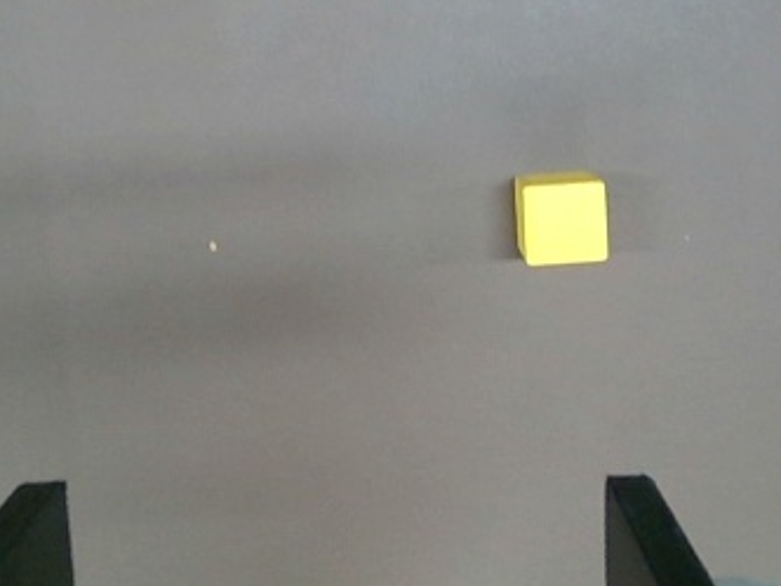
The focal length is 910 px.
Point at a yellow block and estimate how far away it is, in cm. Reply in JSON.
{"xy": [558, 205], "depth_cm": 54.5}
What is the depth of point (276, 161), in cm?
59.1
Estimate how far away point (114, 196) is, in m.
0.596
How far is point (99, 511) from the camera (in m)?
0.626
